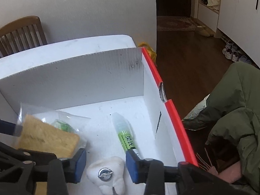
To grasp the metal clip located at (110, 175), the gripper must open about 0.7 inches.
The bagged sandwich located at (49, 135) is at a depth of 8.1 inches.
A string stretched from the bagged sandwich located at (49, 135) to the green-labelled marker located at (125, 135) would measure 4.5 inches.
